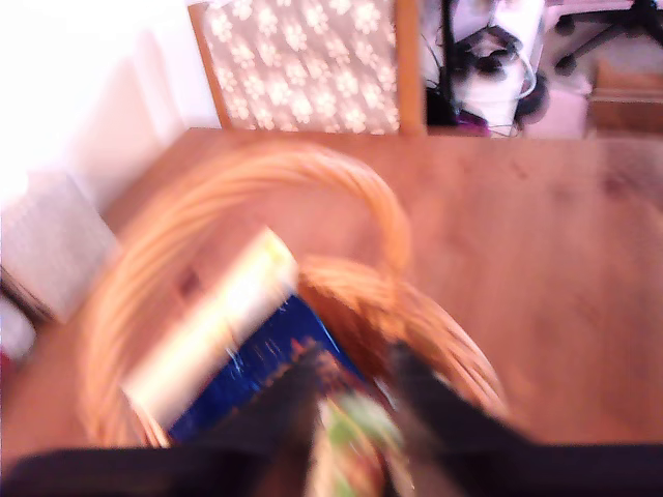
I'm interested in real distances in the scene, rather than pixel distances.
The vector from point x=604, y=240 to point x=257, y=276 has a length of 34 cm.
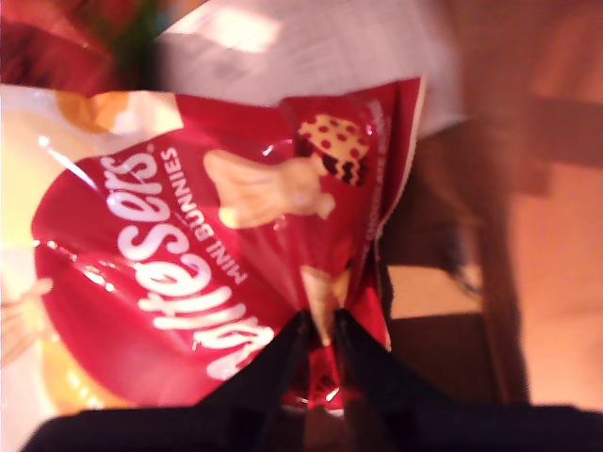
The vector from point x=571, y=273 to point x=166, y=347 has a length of 12 cm.
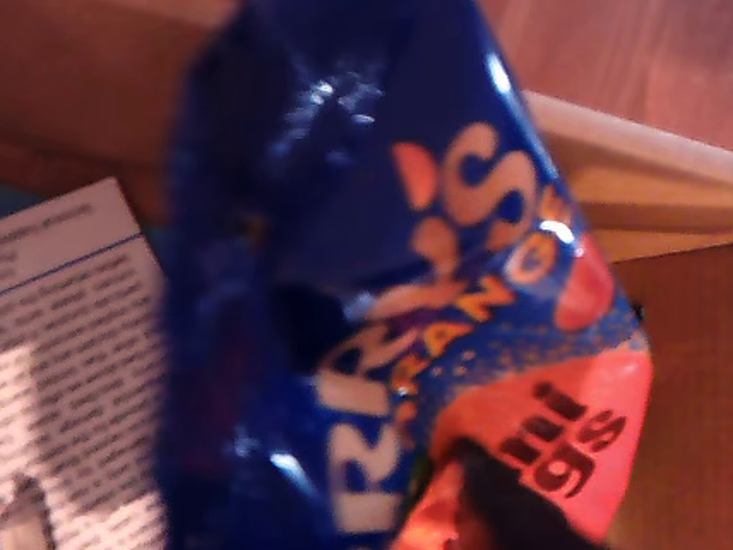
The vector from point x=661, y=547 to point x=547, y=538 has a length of 11 cm.
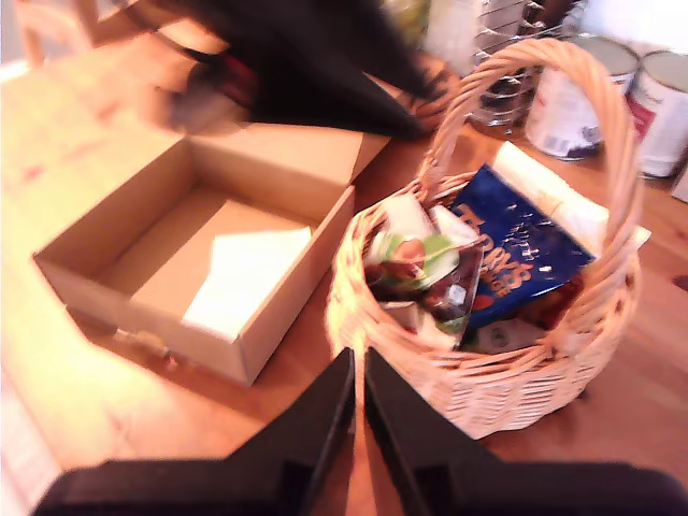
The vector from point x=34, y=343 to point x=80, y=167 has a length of 25 cm.
